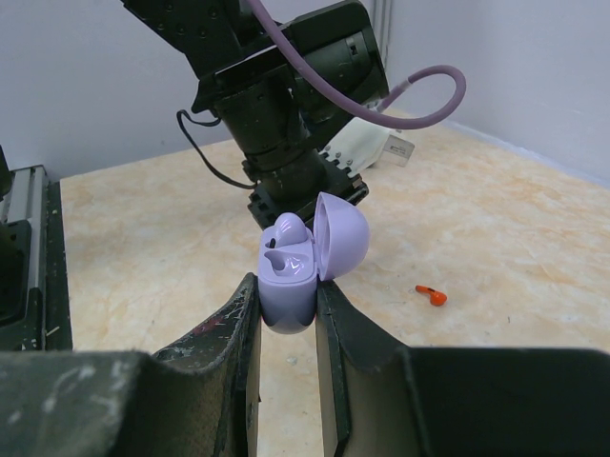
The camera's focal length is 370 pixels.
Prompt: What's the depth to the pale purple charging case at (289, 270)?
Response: Maybe 127 mm.

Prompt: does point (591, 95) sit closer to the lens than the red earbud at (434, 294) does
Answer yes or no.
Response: no

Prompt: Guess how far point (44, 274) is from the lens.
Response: It's 427 mm away.

